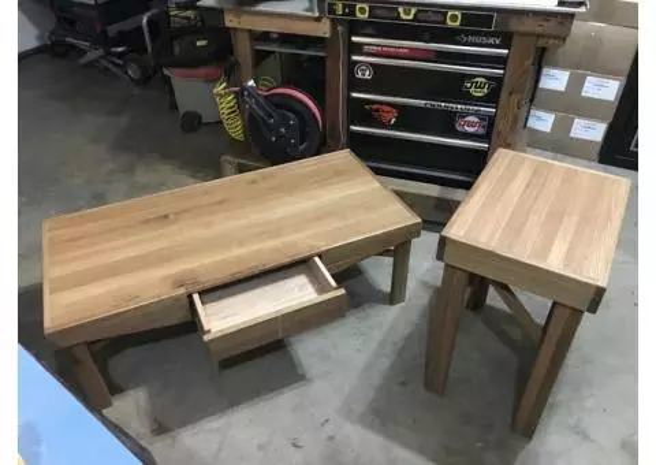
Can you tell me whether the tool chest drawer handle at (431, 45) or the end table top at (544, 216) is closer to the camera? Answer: The end table top
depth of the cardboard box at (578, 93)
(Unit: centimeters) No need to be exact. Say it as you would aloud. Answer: Three hundred forty-six centimetres
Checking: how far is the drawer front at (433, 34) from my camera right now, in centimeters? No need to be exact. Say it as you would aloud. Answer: Two hundred eighty-six centimetres
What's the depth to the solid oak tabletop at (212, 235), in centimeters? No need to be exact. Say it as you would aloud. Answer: Two hundred fifty-nine centimetres
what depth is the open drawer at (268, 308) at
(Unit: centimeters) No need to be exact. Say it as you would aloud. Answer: Two hundred forty centimetres
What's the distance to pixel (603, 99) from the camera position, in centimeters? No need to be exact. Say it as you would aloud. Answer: Three hundred forty-two centimetres
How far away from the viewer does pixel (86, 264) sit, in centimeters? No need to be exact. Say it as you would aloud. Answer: Two hundred forty-nine centimetres
